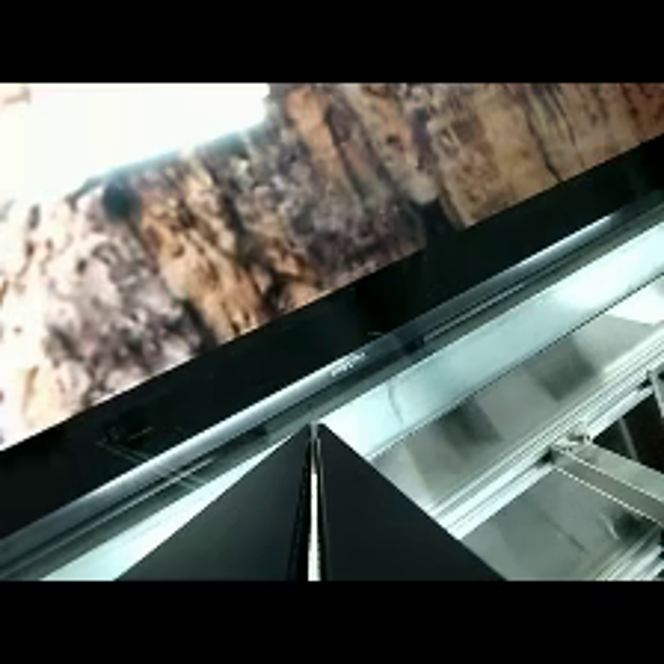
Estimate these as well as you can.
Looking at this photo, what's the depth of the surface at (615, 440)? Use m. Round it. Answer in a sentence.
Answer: The z-distance from the camera to the surface at (615, 440) is 0.57 m.
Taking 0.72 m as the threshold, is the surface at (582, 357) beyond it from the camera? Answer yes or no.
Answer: no
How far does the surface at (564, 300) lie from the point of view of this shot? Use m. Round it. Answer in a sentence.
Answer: The camera is separated from the surface at (564, 300) by 0.56 m.
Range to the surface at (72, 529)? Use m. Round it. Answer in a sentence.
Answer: The image puts the surface at (72, 529) at a depth of 0.38 m.
